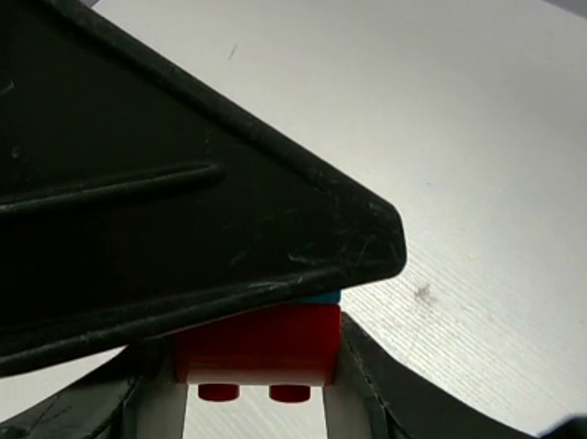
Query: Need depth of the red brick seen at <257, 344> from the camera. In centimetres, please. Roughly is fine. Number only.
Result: 12
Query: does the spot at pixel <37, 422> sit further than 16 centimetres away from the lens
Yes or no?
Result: no
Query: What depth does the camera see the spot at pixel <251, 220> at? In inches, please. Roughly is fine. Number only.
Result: 4
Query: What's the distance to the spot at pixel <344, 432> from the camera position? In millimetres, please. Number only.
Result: 107
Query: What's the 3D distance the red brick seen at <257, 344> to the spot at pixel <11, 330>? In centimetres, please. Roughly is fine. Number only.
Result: 5
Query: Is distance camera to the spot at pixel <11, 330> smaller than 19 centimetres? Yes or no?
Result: yes
